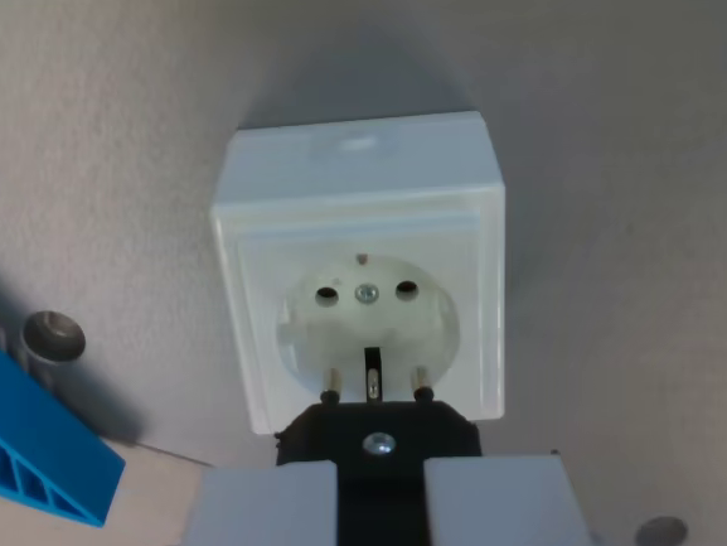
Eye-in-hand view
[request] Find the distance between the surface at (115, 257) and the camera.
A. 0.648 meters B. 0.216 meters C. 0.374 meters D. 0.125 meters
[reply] B
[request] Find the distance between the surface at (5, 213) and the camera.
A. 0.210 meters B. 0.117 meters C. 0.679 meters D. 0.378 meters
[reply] A
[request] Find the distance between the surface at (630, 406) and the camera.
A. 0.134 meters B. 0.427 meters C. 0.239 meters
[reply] C
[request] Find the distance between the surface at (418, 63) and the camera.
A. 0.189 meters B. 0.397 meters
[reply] A
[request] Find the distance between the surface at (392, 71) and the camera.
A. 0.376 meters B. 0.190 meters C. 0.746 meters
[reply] B
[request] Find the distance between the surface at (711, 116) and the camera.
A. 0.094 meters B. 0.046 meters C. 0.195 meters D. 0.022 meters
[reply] C
